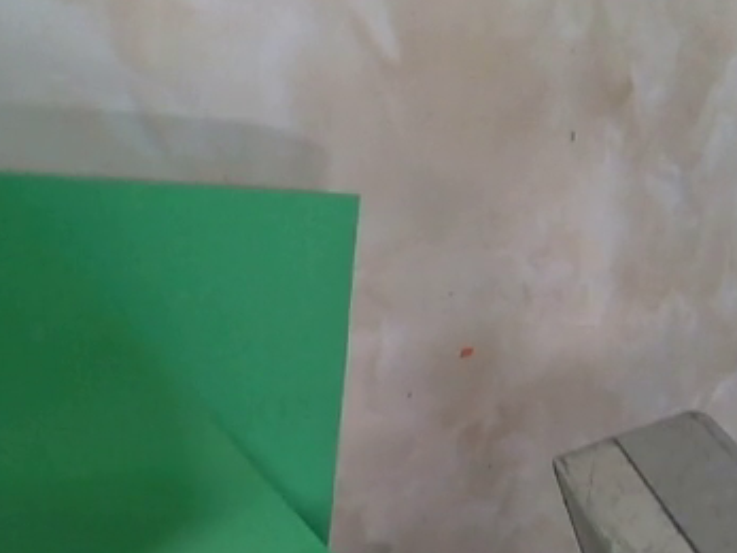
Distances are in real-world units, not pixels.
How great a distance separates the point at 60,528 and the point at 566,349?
130mm

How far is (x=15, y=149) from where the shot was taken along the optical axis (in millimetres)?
101

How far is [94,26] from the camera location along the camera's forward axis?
0.350 feet

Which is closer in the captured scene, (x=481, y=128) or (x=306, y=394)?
(x=306, y=394)

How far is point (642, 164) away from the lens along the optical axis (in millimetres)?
217

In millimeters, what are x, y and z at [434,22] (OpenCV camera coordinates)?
(12, -46, 154)

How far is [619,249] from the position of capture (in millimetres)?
213

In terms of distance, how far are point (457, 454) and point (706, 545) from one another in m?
0.08

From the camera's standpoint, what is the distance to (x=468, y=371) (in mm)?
173

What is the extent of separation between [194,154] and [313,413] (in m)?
0.04

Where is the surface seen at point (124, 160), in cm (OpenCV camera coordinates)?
(-3.3, -1.6, 11.1)

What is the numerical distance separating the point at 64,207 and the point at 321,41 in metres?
0.05

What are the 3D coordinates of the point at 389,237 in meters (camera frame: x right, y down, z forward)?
(0.004, -0.007, 0.151)

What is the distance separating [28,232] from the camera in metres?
0.10

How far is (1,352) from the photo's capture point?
0.10 meters

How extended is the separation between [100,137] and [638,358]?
0.17 meters

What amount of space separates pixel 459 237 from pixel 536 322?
0.116 feet

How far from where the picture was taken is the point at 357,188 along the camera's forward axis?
144 millimetres

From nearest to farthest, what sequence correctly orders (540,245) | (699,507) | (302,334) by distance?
1. (699,507)
2. (302,334)
3. (540,245)

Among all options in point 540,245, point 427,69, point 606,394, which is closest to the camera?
point 427,69

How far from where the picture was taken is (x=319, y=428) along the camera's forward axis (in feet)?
0.45

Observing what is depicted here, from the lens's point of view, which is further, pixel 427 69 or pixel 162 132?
pixel 427 69

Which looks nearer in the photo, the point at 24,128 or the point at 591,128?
the point at 24,128
